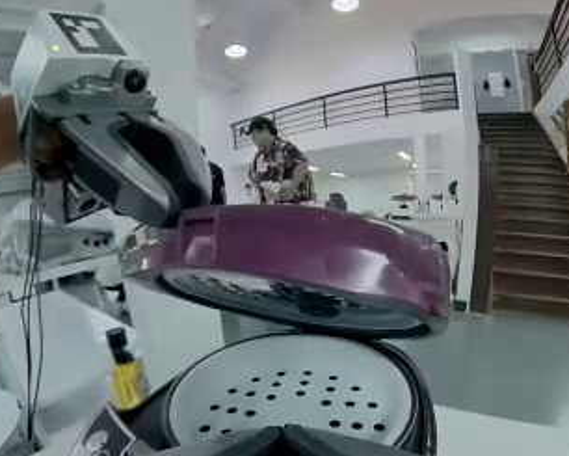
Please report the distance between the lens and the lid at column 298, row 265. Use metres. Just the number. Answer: 0.120
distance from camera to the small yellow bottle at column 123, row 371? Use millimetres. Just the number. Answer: 364
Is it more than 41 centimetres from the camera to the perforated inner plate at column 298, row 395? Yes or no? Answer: no
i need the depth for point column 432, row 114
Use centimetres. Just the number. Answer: 554.6
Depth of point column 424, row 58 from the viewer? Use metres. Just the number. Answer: 6.028
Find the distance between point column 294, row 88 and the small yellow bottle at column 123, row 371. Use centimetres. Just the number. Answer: 775.2
